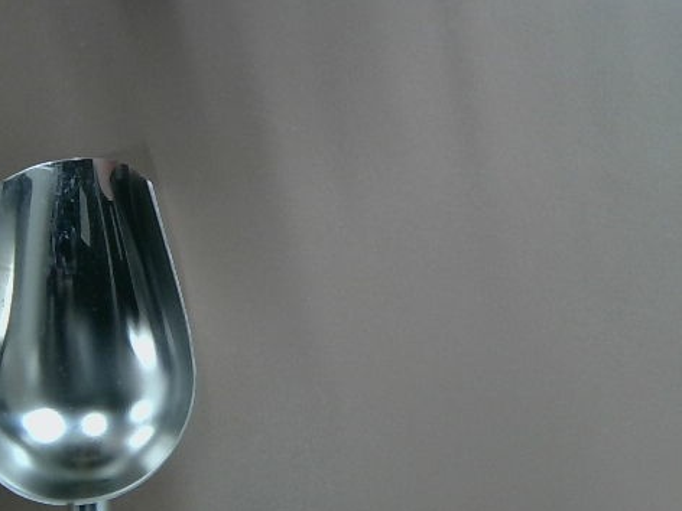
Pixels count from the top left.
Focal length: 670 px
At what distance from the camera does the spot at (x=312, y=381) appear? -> 32.9 cm or so.
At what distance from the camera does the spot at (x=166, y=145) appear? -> 30.4 cm or so.
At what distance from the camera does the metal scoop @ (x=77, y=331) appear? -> 27.3 cm or so.
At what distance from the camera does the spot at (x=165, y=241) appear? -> 30.3 cm or so.
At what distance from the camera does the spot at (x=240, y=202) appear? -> 31.3 cm or so.
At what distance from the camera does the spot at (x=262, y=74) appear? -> 30.9 cm or so.
